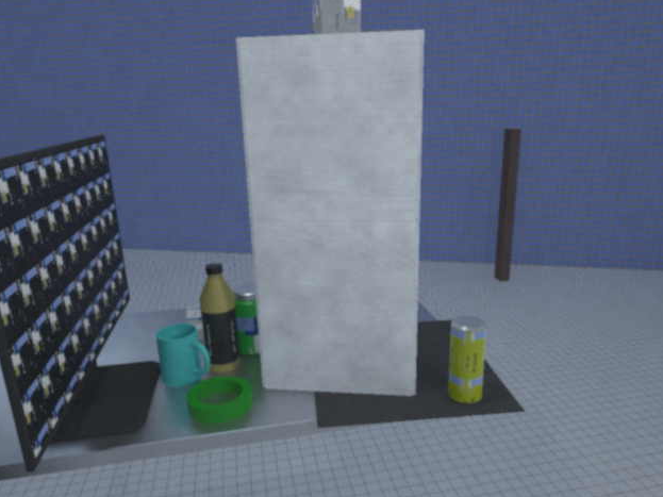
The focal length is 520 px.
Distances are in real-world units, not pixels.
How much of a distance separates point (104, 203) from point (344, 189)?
486 mm

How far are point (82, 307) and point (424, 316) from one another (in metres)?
0.70

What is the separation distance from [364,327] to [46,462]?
49.9 cm

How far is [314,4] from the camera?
917 mm

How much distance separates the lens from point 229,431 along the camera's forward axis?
777mm

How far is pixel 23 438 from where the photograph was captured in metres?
0.58

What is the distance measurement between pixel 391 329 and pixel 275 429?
0.24 m

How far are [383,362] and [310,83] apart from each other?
0.44 metres

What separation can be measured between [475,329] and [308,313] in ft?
0.86

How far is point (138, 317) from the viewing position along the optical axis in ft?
3.97

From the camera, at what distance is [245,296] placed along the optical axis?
973mm

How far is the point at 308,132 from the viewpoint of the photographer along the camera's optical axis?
2.489ft

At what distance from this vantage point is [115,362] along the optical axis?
1001 millimetres

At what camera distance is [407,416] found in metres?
0.80

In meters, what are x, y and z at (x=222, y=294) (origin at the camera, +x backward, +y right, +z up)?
(-0.921, -0.191, -0.081)

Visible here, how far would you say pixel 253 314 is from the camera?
38.66 inches

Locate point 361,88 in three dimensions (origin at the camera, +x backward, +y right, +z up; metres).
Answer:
(-0.732, 0.042, 0.222)

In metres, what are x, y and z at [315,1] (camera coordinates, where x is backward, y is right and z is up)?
(-0.891, -0.026, 0.415)
